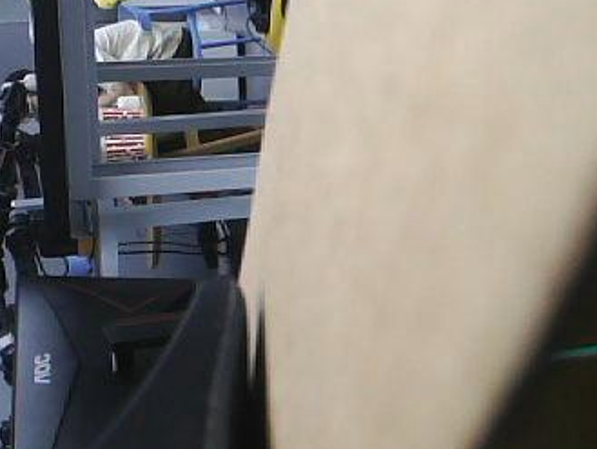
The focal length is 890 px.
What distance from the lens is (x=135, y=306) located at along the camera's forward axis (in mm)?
1673

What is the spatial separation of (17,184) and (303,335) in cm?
205.5

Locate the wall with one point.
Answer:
(461, 80)

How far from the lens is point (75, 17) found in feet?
5.280

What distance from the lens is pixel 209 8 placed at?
3.422 metres

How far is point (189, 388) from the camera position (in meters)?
0.090

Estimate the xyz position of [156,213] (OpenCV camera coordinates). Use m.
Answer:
(-0.316, -0.024, 2.003)

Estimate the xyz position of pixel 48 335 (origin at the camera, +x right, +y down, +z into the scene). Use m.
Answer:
(-0.439, 0.193, 1.597)

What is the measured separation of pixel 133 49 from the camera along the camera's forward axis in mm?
3393

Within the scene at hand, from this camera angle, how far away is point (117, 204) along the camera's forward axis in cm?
199.4

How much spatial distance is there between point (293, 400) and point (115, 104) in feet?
10.988

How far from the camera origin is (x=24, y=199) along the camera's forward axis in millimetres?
2098

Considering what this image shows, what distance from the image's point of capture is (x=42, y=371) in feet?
5.001
